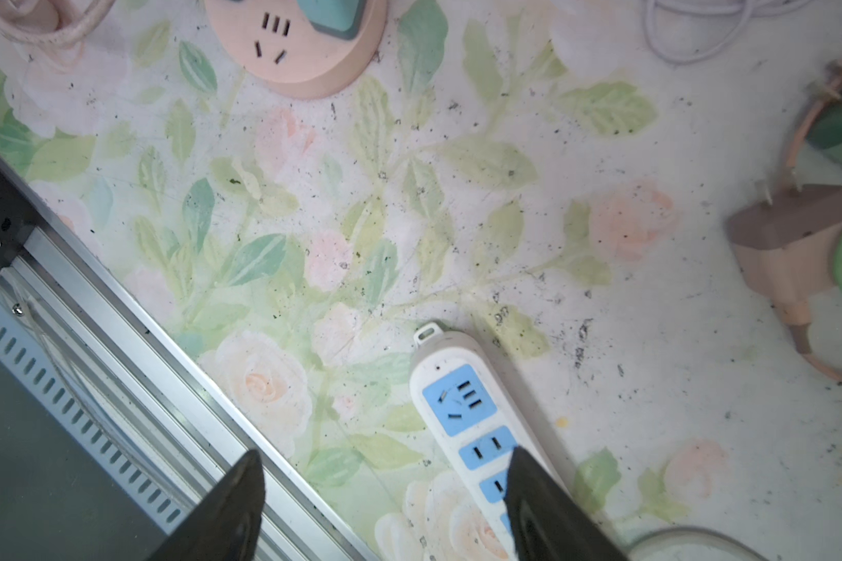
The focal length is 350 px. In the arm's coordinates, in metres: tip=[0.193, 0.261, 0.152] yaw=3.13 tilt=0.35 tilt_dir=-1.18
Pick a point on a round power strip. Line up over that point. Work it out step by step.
Round power strip: pixel (307, 65)
Spot straight below the gripper: (418, 316)
Offset right in the picture: about -0.062 m
Offset up in the picture: about 0.140 m
Picture right, in the arm's axes = (cos(yaw), sin(yaw)) = (cos(3.13), sin(3.13)) = (-1.000, 0.012)
Picture up, in the arm's axes = (-sin(yaw), cos(yaw)) = (-0.012, -1.000)
Move = offset right * picture right + offset up * picture up = -0.062 * (-1.000, 0.012) + 0.140 * (-0.012, -1.000) = (0.060, -0.141) m
Target = tip + move = (0.193, 0.261) + (0.060, -0.141) = (0.253, 0.120) m
Length of the move = sqrt(0.060^2 + (-0.141)^2) = 0.153 m
Lined up before moving (within 0.02 m)? 0.153 >= 0.02, so no
